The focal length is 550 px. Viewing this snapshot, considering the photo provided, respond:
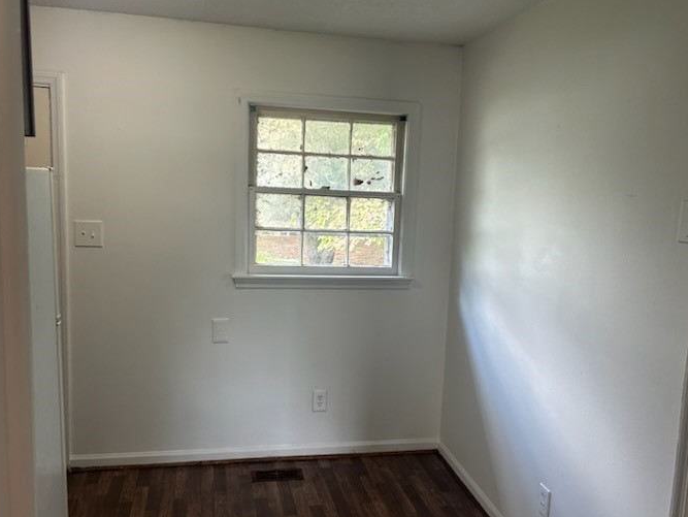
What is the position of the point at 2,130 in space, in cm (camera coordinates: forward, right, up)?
(48, -29, 11)

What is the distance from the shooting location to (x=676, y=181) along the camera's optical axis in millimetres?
1504

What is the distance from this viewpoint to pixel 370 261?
3118mm

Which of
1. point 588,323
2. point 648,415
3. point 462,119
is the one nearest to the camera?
point 648,415

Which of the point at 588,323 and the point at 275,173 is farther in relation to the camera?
the point at 275,173

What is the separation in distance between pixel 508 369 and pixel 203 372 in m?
1.58

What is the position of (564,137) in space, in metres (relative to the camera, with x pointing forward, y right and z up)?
(2.05, 0.83, 0.45)

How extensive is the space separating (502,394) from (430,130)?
57.3 inches

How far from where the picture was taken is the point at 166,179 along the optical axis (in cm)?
281

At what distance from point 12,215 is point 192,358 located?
8.37ft

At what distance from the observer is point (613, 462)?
1.72 m

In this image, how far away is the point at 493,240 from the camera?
2.61m

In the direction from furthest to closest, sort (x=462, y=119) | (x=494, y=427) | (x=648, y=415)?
(x=462, y=119)
(x=494, y=427)
(x=648, y=415)

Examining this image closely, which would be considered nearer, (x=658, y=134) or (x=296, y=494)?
(x=658, y=134)

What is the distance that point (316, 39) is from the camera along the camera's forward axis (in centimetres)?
287

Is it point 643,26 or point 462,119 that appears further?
point 462,119

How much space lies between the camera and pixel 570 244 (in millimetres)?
1984

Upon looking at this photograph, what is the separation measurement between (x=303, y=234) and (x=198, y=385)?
0.98 m

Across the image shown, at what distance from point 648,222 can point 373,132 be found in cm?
173

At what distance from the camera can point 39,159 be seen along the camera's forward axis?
2.69 meters

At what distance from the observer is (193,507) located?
8.44 feet

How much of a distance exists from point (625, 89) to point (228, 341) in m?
2.18

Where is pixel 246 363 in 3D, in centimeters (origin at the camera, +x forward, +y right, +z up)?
(299, -53, -57)
